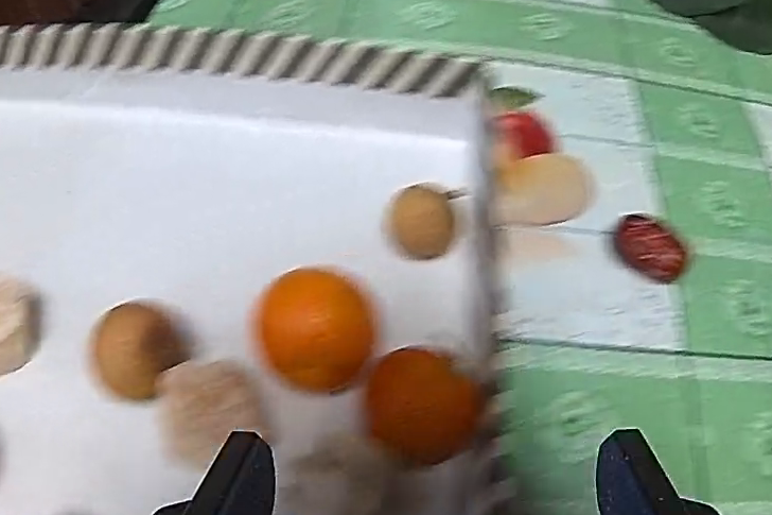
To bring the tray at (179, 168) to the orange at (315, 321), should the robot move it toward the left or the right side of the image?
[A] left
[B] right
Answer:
[B] right
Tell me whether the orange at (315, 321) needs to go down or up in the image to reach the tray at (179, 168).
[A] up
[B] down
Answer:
[A] up
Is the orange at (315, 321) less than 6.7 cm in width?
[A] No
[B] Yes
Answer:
[B] Yes
